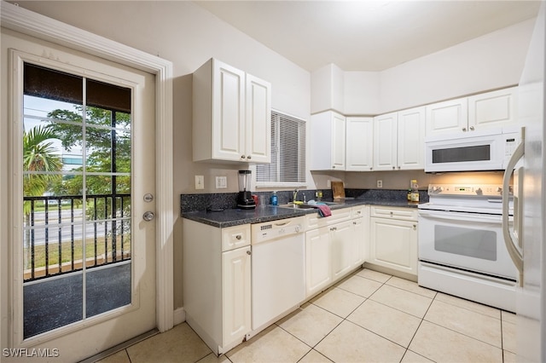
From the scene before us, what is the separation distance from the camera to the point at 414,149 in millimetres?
2893

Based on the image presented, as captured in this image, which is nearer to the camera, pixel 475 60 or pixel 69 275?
pixel 69 275

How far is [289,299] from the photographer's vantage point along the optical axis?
6.10 feet

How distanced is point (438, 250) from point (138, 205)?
2920 millimetres

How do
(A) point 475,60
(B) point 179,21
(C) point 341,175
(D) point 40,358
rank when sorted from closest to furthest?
(D) point 40,358, (B) point 179,21, (A) point 475,60, (C) point 341,175

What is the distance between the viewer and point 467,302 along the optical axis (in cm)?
216

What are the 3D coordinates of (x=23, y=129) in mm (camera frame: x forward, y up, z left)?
(1306, 302, 1461)

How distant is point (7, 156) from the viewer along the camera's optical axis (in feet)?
4.11

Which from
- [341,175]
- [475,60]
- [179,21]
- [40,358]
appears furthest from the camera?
[341,175]

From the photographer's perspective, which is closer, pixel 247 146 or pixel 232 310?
pixel 232 310

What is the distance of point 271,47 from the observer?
2.60 m

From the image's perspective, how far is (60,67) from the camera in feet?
4.60

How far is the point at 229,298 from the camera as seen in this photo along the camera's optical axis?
1469mm

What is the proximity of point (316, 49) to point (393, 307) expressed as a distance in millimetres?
2871

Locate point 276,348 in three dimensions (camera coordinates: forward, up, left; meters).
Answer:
(1.56, -1.17, -0.03)

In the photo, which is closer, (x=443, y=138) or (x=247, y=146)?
(x=247, y=146)

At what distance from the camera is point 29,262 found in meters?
1.33

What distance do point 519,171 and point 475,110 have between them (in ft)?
7.03

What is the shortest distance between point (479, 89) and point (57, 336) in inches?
167

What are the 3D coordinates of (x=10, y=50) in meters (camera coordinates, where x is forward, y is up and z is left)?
(1.26, 0.74, 1.48)

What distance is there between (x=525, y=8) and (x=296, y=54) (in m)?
2.13

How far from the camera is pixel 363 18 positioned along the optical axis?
83.5 inches

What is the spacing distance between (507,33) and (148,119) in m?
3.59
